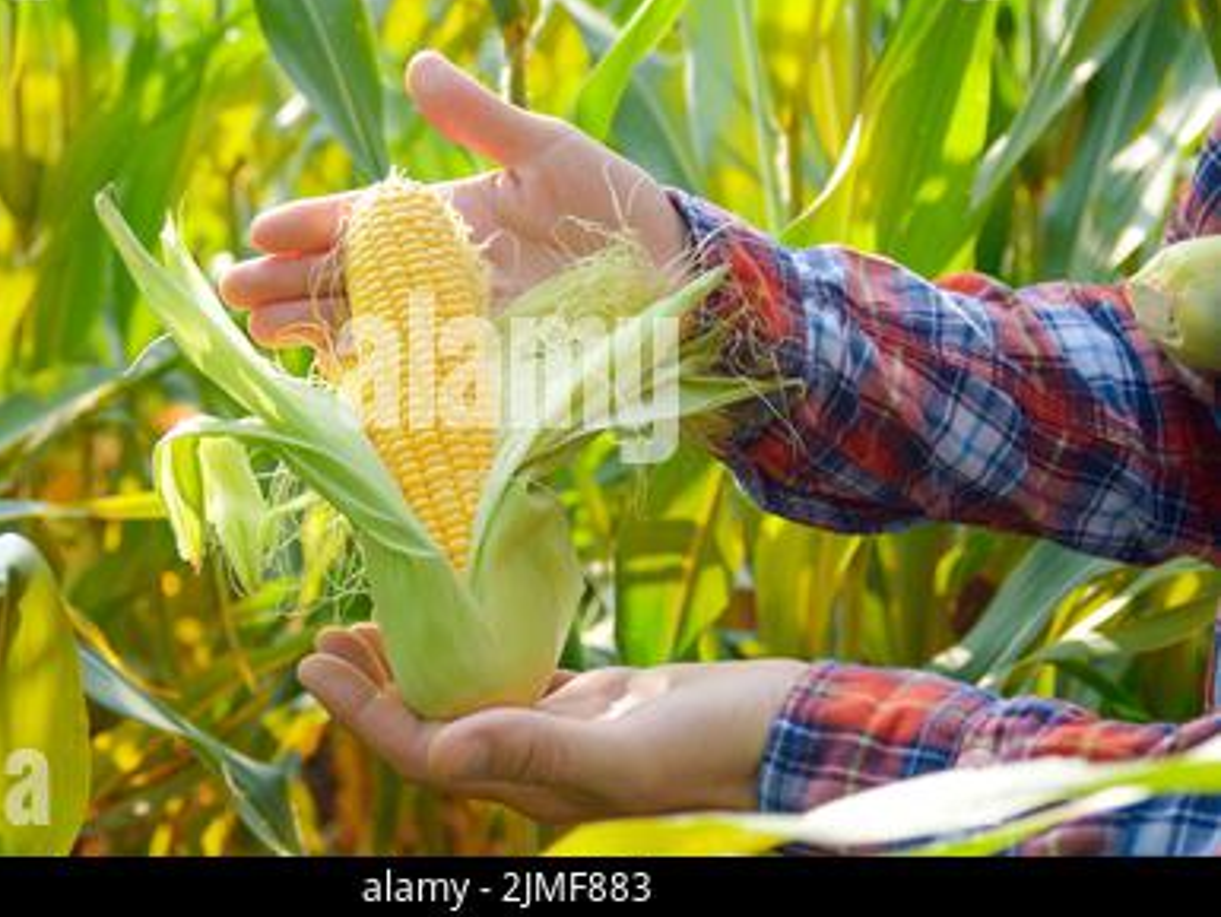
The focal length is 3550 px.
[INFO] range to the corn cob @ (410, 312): 131.9 centimeters
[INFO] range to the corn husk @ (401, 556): 127.8 centimeters
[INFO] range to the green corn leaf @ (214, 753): 149.9 centimeters
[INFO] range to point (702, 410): 133.8 centimeters
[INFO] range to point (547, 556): 130.9 centimeters
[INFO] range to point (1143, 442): 139.8 centimeters
